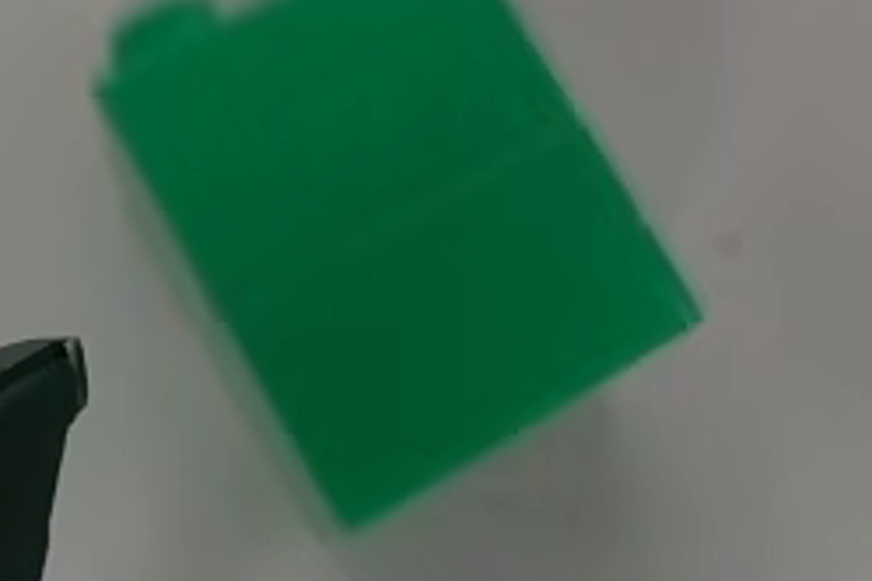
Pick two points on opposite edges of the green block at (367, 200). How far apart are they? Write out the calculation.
Actual size ≈ 3.3 cm
Edges: (208, 294), (562, 87)
Apparent size = √((562 - 208)² + (294 - 87)²) = 410 px
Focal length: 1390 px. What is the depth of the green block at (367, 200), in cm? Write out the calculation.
Distance from the camera = focal length × actual size / apparent size = 1390 × 3.3 / 410 = 11.2 cm
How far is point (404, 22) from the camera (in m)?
0.12
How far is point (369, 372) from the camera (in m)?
0.11
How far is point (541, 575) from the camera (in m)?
0.14
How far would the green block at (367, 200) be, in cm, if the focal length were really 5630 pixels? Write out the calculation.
Distance from the camera = focal length × actual size / apparent size = 5630 × 3.3 / 410 = 45.3 cm
